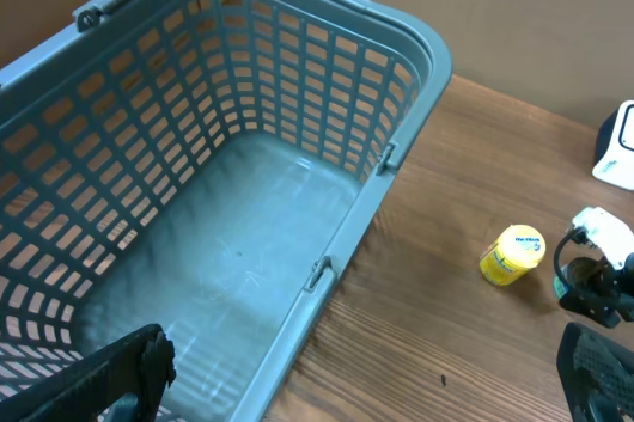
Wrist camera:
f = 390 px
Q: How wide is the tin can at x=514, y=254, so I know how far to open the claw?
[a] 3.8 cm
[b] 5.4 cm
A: b
